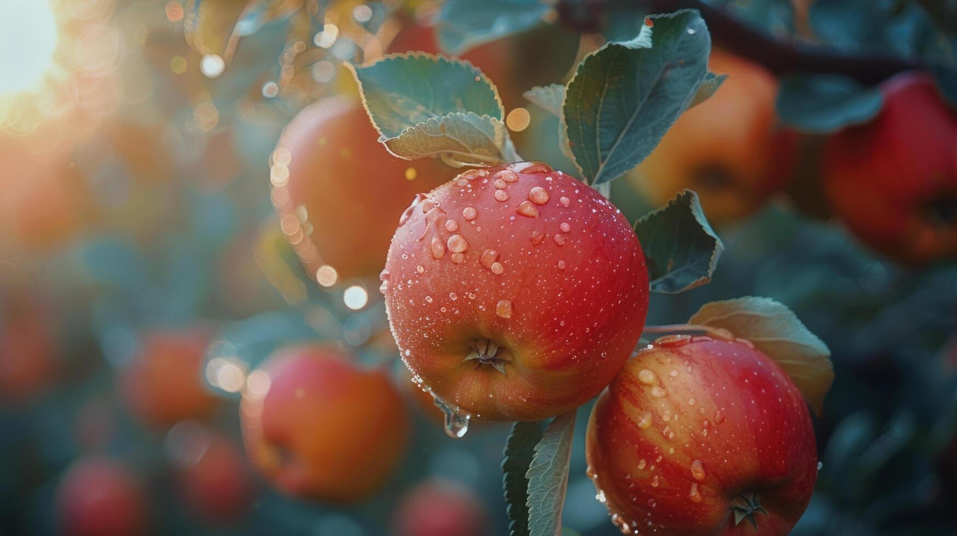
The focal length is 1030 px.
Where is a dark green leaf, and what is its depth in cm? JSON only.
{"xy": [633, 94], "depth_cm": 29.9}
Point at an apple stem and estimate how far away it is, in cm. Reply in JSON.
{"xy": [690, 328], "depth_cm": 31.3}
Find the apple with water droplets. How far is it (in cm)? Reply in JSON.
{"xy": [515, 291], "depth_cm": 26.0}
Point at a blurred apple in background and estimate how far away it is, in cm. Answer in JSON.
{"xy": [724, 146], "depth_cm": 43.6}
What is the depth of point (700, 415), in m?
0.281
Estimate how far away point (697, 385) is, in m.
0.285
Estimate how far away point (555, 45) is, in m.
0.418
